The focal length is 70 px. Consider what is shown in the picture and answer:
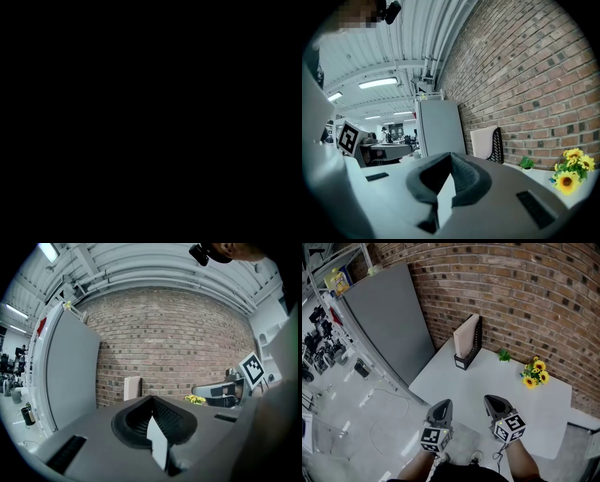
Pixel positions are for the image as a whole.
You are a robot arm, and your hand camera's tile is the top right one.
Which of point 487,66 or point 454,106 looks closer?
point 487,66

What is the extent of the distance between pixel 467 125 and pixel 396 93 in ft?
10.171

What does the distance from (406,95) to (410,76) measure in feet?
3.665

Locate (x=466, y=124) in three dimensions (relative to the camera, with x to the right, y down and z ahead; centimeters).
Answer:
(21.1, 7.0, 94.1)

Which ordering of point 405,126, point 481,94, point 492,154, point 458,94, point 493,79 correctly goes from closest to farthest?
point 492,154
point 493,79
point 481,94
point 458,94
point 405,126

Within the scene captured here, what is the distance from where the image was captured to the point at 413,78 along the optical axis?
1.939 m

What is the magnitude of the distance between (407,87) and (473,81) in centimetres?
257.8

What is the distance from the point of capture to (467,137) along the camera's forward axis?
0.940 metres

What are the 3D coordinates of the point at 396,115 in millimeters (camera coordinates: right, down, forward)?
(-3119, -160, 3489)

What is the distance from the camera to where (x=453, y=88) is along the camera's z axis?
1.141 meters

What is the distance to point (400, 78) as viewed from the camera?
1.620 meters

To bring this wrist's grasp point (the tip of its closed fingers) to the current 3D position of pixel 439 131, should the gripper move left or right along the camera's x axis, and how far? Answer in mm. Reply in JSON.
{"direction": "left", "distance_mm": 127}

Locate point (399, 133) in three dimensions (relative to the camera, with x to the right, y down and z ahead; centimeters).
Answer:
(-316.0, 93.4, 378.9)

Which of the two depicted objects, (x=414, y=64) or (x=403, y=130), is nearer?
(x=414, y=64)

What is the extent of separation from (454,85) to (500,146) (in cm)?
104.4

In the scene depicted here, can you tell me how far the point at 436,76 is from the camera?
202.8 centimetres

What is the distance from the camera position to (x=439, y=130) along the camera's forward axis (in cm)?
81.4

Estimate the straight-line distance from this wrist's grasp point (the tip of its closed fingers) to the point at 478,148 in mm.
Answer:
400

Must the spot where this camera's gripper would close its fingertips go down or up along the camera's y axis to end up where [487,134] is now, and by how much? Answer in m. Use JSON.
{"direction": "down", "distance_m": 0.057}

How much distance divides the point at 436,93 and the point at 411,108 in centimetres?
281.6

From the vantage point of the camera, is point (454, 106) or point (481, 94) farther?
point (454, 106)

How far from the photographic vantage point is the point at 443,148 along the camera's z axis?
78.8cm

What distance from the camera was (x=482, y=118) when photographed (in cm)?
66.0

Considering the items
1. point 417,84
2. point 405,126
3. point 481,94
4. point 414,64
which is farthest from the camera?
point 405,126

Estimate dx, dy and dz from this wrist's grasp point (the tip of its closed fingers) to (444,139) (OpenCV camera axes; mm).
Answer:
(-63, 197, 706)

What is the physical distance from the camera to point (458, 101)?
3.493ft

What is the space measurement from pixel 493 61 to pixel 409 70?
214.4 centimetres
